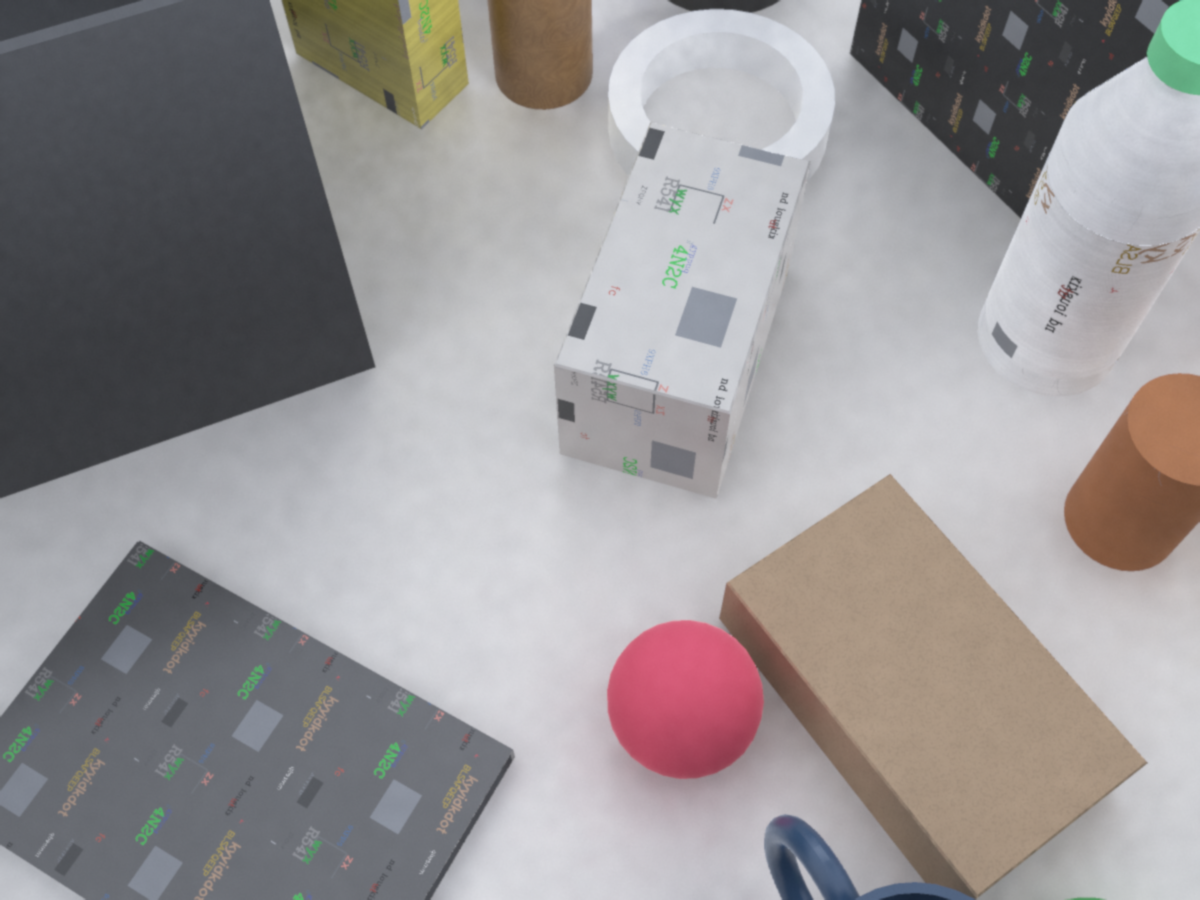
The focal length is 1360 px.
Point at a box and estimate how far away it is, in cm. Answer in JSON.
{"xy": [925, 690], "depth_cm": 48.5}
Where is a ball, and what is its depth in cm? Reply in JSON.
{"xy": [685, 699], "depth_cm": 46.7}
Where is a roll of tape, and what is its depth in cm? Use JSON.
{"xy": [729, 50], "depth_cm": 66.3}
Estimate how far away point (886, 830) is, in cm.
49.8
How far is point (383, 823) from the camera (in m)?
0.491
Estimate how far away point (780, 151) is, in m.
0.619
